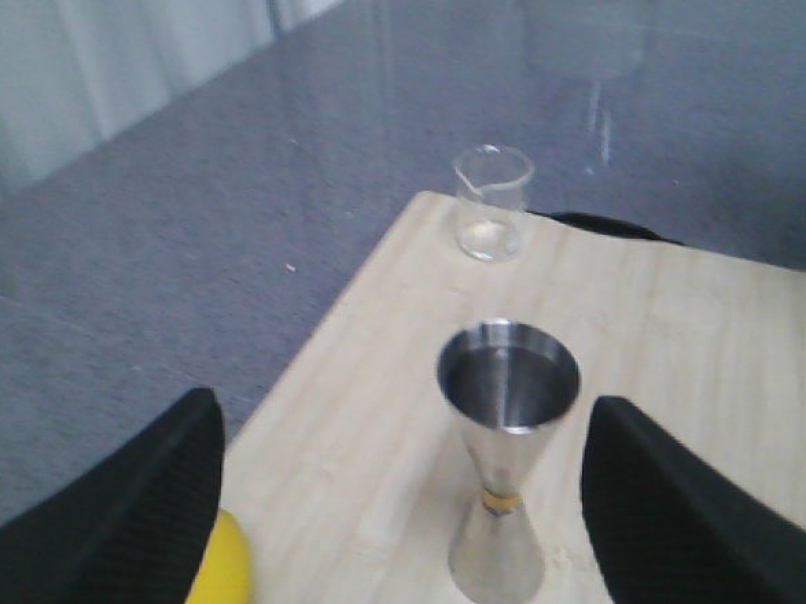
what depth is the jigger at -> Depth: 236mm.
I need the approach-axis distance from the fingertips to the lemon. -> 89mm ahead.
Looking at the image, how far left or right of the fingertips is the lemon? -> About 64mm to the left.
